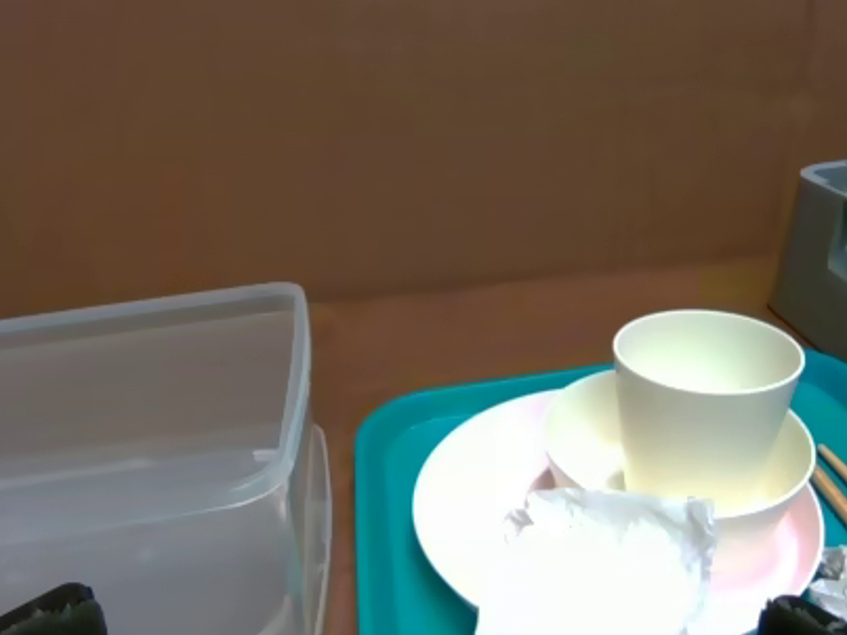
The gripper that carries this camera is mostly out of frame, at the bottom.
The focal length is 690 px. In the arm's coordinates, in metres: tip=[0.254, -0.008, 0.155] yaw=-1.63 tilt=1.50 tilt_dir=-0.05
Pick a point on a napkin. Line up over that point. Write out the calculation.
Napkin: pixel (602, 589)
Spot straight below the gripper: below the picture
Gap right in the picture: about 0.052 m
Gap up in the picture: about 0.112 m
Picture right, in the arm's axes = (cos(yaw), sin(yaw)) = (cos(-1.63), sin(-1.63)) = (-0.059, -0.998)
Picture up, in the arm's axes = (-sin(yaw), cos(yaw)) = (0.998, -0.059)
Move = gap right * picture right + gap up * picture up = 0.052 * (-0.059, -0.998) + 0.112 * (0.998, -0.059) = (0.109, -0.059) m
Target = tip + move = (0.254, -0.008) + (0.109, -0.059) = (0.363, -0.067) m
Distance to move = sqrt(0.109^2 + (-0.059)^2) = 0.124 m
Already lined up (within 0.02 m)? 0.124 >= 0.02, so no
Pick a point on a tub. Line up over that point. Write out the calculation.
Tub: pixel (32, 484)
Spot straight below the gripper: below the picture
Gap right in the picture: about -0.255 m
Gap up in the picture: about 0.254 m
Picture right, in the arm's axes = (cos(yaw), sin(yaw)) = (cos(-1.63), sin(-1.63)) = (-0.059, -0.998)
Picture up, in the arm's axes = (-sin(yaw), cos(yaw)) = (0.998, -0.059)
Move = gap right * picture right + gap up * picture up = -0.255 * (-0.059, -0.998) + 0.254 * (0.998, -0.059) = (0.269, 0.240) m
Target = tip + move = (0.254, -0.008) + (0.269, 0.240) = (0.523, 0.232) m
Distance to move = sqrt(0.269^2 + 0.240^2) = 0.361 m
Already lined up (within 0.02 m)? 0.361 >= 0.02, so no
